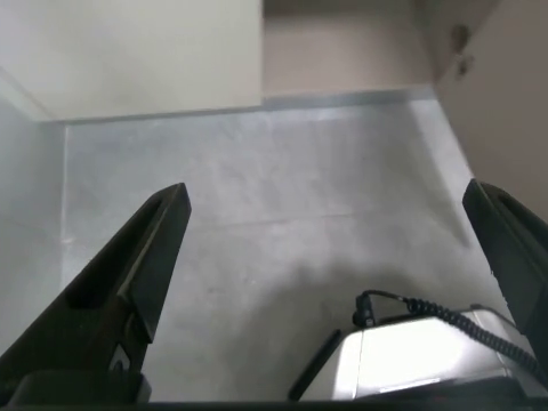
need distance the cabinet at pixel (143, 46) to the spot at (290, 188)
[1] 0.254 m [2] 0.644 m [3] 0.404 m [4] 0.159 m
[3] 0.404 m
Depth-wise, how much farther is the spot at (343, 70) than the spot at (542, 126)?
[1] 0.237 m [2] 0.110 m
[1] 0.237 m
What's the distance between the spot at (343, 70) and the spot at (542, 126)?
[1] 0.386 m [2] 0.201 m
[1] 0.386 m
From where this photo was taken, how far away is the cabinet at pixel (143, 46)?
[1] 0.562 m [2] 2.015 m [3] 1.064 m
[1] 0.562 m
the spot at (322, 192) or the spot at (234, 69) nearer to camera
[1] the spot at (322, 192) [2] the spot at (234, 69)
[2] the spot at (234, 69)
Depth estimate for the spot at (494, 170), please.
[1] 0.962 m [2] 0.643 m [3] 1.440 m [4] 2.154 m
[2] 0.643 m
